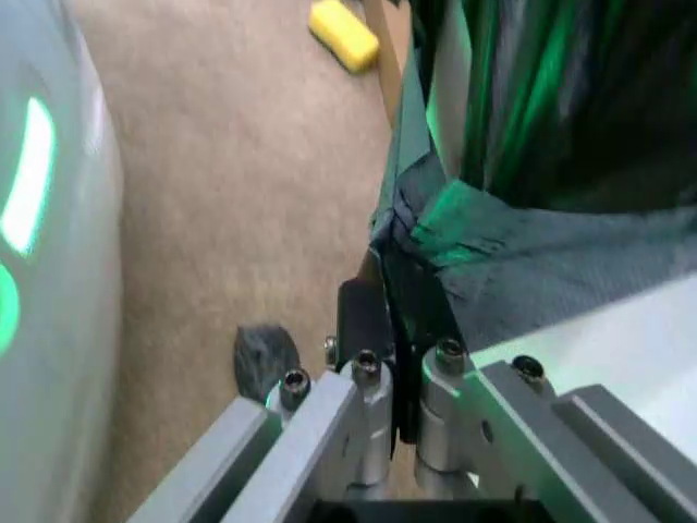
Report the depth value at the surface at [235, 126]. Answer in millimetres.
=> Approximately 468 mm.
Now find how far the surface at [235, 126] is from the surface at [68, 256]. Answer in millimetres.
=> Approximately 313 mm.
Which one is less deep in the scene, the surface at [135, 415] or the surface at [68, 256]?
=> The surface at [68, 256].
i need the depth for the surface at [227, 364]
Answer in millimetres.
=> Approximately 336 mm.
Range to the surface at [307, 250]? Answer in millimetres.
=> Approximately 420 mm.
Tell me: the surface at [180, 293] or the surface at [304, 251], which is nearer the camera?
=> The surface at [180, 293].
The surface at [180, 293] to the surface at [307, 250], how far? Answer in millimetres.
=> Approximately 142 mm.
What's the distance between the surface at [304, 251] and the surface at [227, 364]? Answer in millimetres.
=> Approximately 133 mm.
